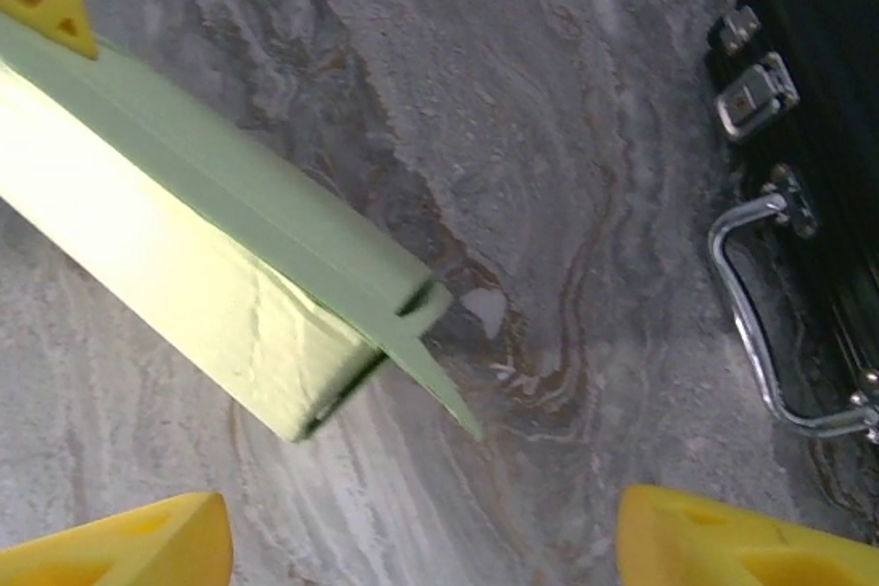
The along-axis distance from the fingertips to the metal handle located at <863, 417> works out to 13.2 centimetres.
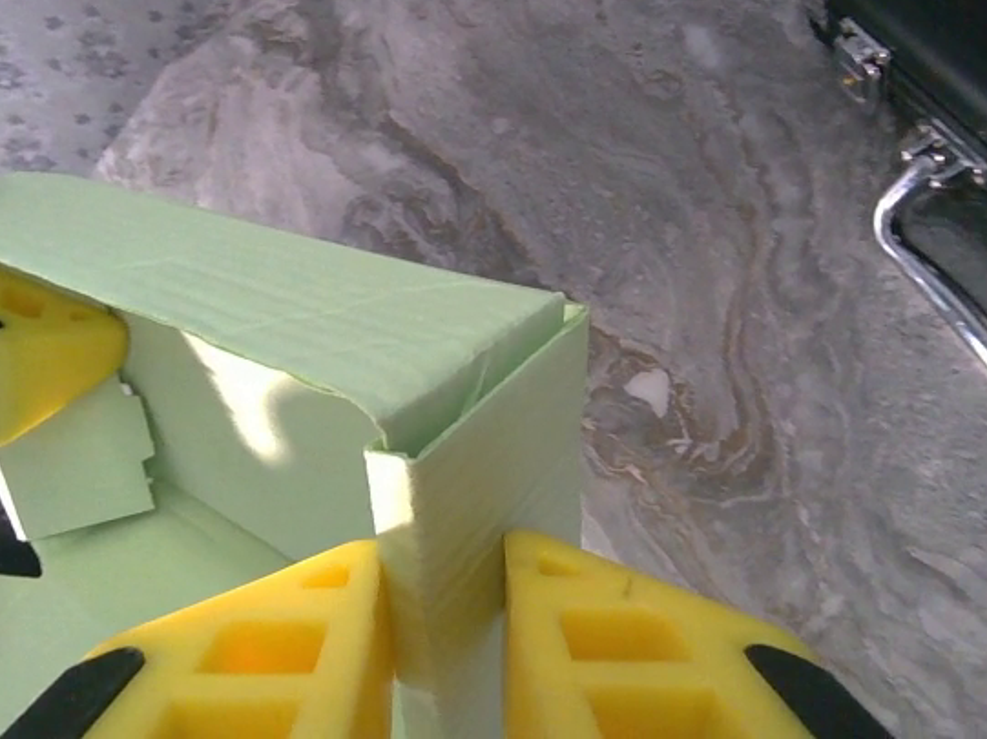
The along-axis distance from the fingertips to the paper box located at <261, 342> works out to 0.8 centimetres.
